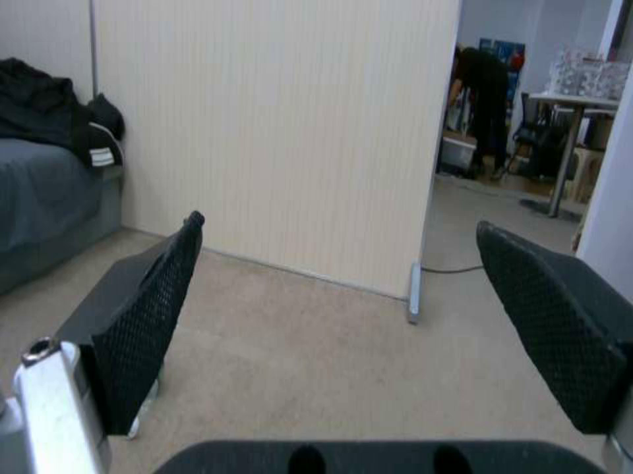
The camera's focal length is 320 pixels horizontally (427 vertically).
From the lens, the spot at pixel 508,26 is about 572.0cm away.
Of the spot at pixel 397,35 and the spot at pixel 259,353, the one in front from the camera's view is the spot at pixel 259,353.
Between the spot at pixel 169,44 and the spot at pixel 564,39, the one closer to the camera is the spot at pixel 169,44.
